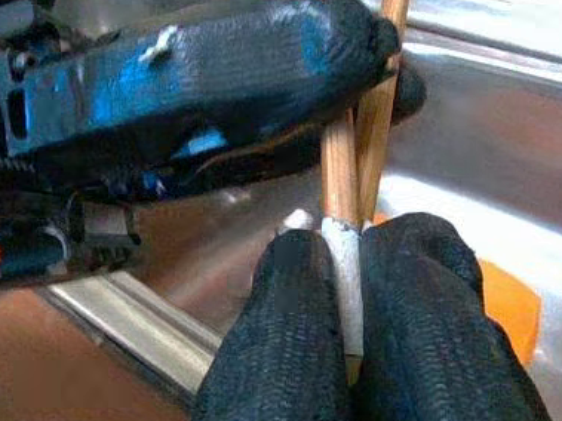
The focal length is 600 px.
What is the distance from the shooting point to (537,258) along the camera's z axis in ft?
1.670

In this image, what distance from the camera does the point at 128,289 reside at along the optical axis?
0.264 meters

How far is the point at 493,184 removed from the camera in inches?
20.90

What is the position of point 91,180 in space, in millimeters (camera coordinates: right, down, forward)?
(-37, -6, 116)

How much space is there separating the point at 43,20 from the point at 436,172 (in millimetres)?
481

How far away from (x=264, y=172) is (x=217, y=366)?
70 millimetres

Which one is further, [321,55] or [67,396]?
[67,396]

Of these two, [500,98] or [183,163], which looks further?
[500,98]

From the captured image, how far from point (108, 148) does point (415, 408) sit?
0.233 feet

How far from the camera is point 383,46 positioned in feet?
0.333

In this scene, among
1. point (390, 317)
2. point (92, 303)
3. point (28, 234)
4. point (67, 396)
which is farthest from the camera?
point (92, 303)

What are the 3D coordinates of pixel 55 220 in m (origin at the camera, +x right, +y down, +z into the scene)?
(-0.044, 0.002, 0.118)

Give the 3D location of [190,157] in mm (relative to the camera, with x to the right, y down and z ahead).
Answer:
(-17, -10, 110)

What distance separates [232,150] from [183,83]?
16mm

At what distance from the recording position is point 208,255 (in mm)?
504

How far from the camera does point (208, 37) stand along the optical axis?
0.098 meters

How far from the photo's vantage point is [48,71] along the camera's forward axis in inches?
4.15

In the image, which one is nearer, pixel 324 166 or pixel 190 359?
pixel 324 166

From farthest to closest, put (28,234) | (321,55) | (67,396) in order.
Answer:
(67,396) > (28,234) > (321,55)

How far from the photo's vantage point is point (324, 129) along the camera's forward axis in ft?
0.372

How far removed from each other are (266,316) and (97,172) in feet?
0.186

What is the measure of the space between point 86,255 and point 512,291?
36.3 cm

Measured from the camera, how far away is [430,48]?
1.729 ft
